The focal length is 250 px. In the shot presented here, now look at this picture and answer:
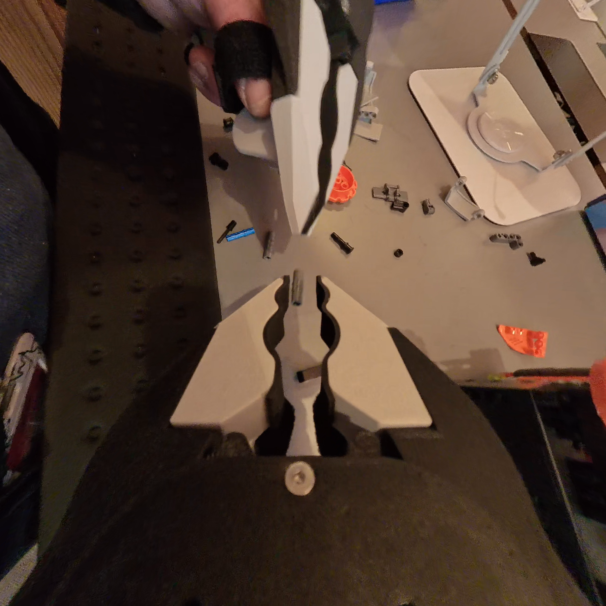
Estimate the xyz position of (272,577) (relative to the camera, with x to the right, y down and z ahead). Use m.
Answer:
(-0.005, 0.041, 0.038)

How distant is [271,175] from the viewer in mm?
237

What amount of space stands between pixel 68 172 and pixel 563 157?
47.4 centimetres

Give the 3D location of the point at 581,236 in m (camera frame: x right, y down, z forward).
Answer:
(0.328, -0.078, 0.299)

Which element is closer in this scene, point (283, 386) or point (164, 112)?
point (283, 386)

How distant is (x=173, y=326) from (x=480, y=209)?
30.9 centimetres

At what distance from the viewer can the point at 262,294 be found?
0.370 ft

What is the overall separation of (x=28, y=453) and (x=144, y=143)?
0.215m

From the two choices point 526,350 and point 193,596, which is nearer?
point 193,596

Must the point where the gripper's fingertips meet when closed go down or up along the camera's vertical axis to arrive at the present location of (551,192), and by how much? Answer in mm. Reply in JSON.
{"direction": "up", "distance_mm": 118}

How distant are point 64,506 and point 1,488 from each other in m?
0.029

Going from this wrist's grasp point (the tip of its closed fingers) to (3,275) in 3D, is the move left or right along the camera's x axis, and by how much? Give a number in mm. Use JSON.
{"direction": "left", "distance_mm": 142}

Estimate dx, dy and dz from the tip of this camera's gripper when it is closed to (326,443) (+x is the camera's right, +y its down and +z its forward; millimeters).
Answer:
(16, 115, 30)

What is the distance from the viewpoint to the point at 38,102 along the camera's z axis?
0.499 m

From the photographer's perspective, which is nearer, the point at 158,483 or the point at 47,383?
the point at 158,483

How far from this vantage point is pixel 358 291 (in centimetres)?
22.2

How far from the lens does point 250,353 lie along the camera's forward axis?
83 mm

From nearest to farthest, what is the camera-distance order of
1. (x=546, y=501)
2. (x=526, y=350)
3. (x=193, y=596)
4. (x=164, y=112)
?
(x=193, y=596) → (x=546, y=501) → (x=164, y=112) → (x=526, y=350)

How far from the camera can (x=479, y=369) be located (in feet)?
0.733

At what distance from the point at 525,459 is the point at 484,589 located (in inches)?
4.61

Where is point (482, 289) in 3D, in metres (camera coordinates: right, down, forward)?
(0.176, -0.013, 0.249)

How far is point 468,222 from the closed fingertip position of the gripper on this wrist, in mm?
223

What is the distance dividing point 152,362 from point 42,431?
0.066 m

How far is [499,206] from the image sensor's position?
28.2cm

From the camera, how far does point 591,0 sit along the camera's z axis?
0.501 m

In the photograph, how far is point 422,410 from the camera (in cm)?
6.6

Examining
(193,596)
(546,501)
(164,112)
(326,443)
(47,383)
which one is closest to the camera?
(193,596)
